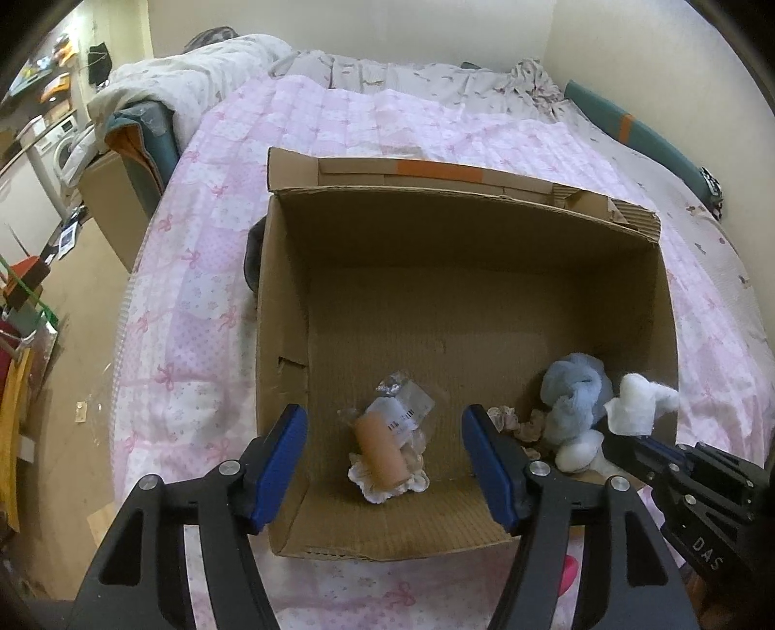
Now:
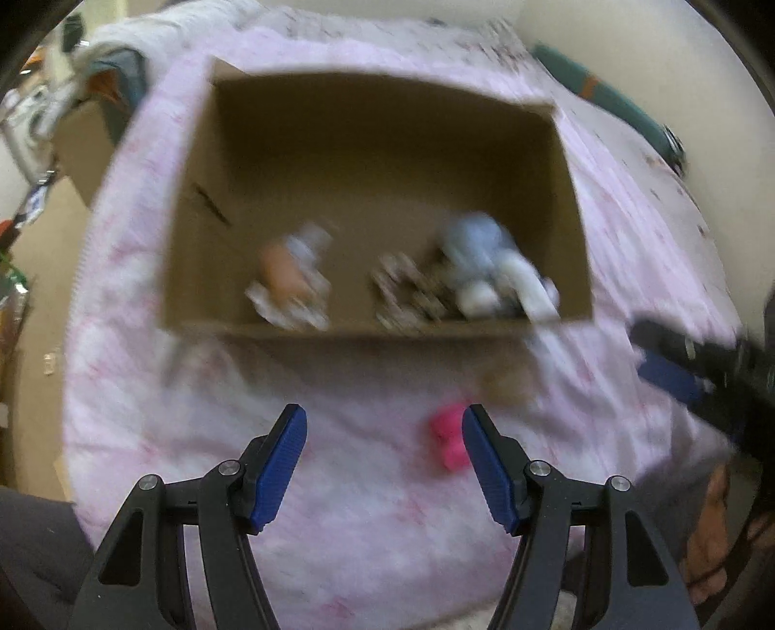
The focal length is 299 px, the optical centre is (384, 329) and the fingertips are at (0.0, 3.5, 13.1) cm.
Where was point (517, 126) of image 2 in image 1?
[614, 246]
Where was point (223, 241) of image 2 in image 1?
[303, 392]
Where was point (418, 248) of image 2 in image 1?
[515, 392]
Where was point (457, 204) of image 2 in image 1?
[547, 328]
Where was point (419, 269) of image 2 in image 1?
[519, 418]
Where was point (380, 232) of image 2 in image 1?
[478, 378]
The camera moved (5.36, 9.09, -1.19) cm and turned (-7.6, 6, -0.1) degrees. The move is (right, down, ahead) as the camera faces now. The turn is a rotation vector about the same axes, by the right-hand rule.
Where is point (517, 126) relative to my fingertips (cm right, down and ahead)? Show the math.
Same point in image 1: (614, 246)
Lens distortion: too large to triangulate
Estimated depth: about 19.8 cm
Right of the camera: about 11.6 cm
Down from the camera: about -17.8 cm
Offset = (right, down, depth) - fingertips = (11.6, -17.8, 19.8) - (0.0, 3.5, 13.1) = (11.6, -21.3, 6.7) cm
Between the fingers? no
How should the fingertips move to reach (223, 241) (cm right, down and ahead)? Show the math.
Same point in image 1: (303, 392)
Lens distortion: too large to triangulate
Estimated depth: about 21.4 cm
Right of the camera: about -13.3 cm
Down from the camera: about -7.3 cm
Offset = (right, down, depth) - fingertips = (-13.3, -7.3, 21.4) - (0.0, 3.5, 13.1) = (-13.3, -10.8, 8.3) cm
Between the fingers? no
